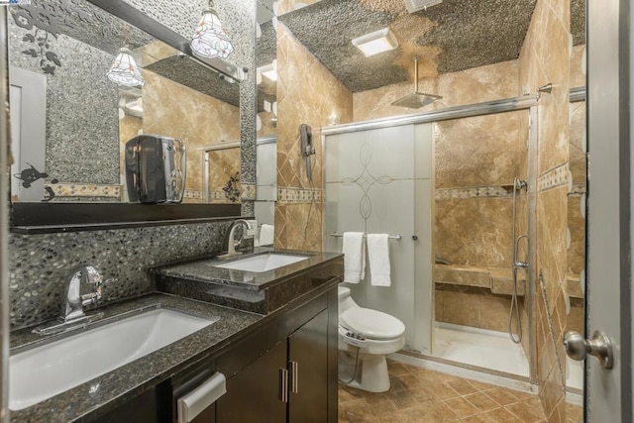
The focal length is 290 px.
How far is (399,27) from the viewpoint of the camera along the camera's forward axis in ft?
7.19

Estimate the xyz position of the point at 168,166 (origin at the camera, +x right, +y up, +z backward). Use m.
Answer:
(-0.61, 0.18, -1.20)

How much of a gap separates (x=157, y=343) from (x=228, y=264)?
478 mm

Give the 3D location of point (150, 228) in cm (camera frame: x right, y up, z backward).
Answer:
(-66, -7, -115)

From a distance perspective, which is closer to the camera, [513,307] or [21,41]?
[21,41]

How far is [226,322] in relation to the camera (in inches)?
33.4

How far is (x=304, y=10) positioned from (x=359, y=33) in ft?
1.56

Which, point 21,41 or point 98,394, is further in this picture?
point 21,41

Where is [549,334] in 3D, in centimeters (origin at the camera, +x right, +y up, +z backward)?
(121, -64, -152)

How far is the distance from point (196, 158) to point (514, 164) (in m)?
2.79

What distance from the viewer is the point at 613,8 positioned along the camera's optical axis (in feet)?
1.61

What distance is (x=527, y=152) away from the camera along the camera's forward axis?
2.12 metres

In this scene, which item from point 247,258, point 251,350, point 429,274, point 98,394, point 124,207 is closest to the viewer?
point 98,394

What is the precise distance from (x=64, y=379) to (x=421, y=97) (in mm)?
2827

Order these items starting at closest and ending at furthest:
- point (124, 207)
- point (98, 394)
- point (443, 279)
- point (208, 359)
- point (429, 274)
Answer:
1. point (98, 394)
2. point (208, 359)
3. point (124, 207)
4. point (429, 274)
5. point (443, 279)

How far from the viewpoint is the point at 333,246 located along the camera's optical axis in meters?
2.60

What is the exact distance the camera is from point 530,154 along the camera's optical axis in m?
2.04

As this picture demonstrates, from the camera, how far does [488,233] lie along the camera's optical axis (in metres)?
2.86

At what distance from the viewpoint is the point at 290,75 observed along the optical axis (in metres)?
2.23

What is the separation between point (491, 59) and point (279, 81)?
6.56ft

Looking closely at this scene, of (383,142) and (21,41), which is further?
(383,142)

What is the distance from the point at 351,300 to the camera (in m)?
2.26

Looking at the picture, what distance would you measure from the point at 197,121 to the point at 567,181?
1603 millimetres
